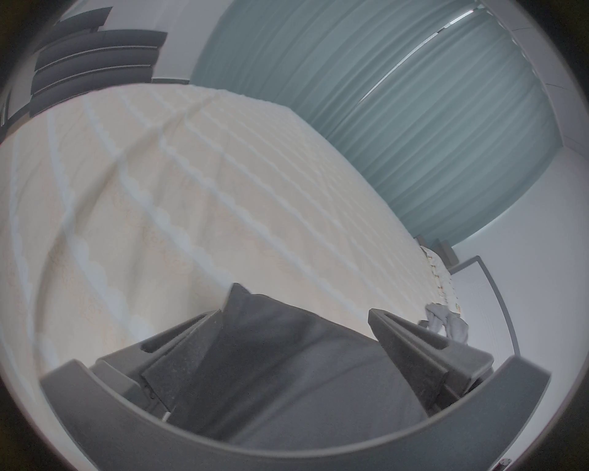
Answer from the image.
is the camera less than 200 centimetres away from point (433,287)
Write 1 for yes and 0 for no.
1
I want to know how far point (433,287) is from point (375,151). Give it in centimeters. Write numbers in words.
one hundred six centimetres
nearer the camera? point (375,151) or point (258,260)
point (258,260)
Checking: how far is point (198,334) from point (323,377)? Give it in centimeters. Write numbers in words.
thirteen centimetres
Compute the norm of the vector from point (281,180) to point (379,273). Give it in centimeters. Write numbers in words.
thirty centimetres
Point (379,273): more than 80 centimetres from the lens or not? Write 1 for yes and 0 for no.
0
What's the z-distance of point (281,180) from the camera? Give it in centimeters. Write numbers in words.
twenty-eight centimetres
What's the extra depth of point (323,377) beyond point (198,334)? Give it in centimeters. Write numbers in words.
six centimetres
